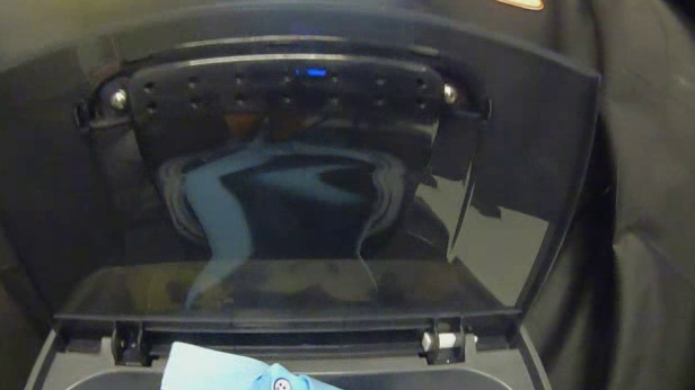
What's the depth of the raised lid at (274, 184) in this frame? -> About 18.7 cm.
What's the depth of the surface at (154, 135) in this frame? -> About 16.1 cm.
What's the depth of the surface at (104, 76) in this frame? -> About 14.1 cm.
What's the depth of the surface at (422, 260) in this frame? -> About 22.5 cm.
What's the depth of the surface at (47, 377) in this frame? -> About 16.6 cm.
What's the depth of the surface at (46, 76) in this frame? -> About 13.1 cm.
What's the length of the vector from the surface at (146, 147) to the raised lid at (274, 184)? -> Estimated: 6.9 cm.
